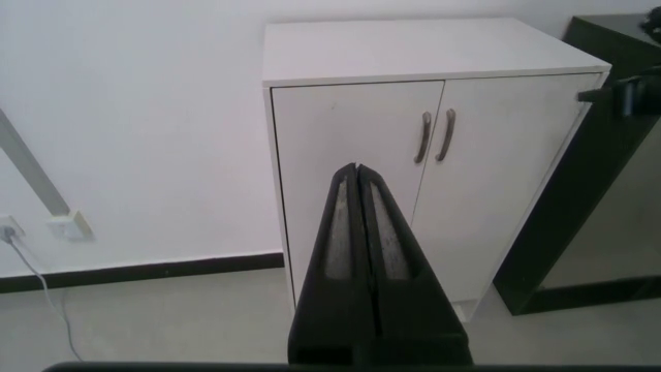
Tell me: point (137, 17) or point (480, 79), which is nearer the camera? point (480, 79)
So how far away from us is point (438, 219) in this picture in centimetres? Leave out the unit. 63.9
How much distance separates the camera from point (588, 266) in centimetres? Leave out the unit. 85.1
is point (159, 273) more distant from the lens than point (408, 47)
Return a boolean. true
